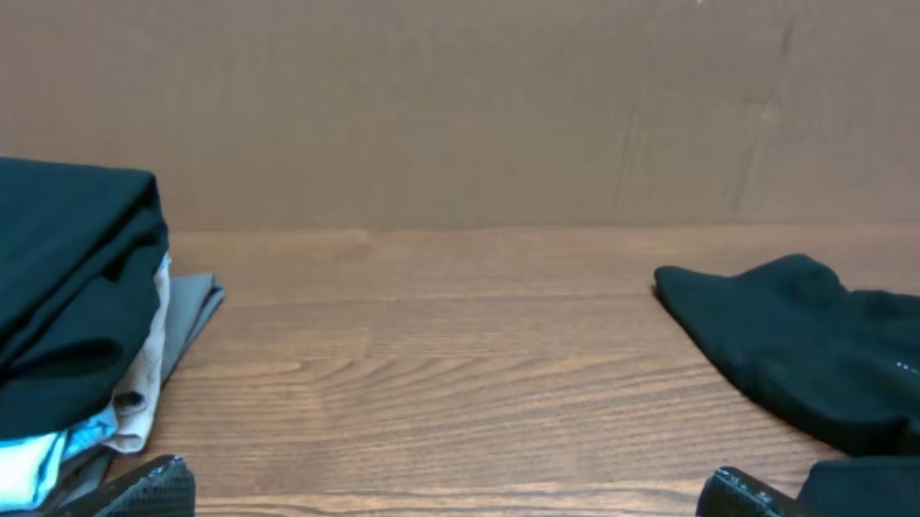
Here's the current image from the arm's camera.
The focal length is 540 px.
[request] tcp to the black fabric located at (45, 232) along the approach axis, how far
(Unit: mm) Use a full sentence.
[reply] Depth-wise, along the approach, the black fabric located at (45, 232) lies in front of the fingers by 226mm.
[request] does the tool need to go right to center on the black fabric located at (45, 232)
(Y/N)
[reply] N
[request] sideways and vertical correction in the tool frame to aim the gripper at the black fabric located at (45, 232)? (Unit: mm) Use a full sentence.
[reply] The alignment correction needed for the black fabric located at (45, 232) in the gripper frame is 240mm left and 31mm down.
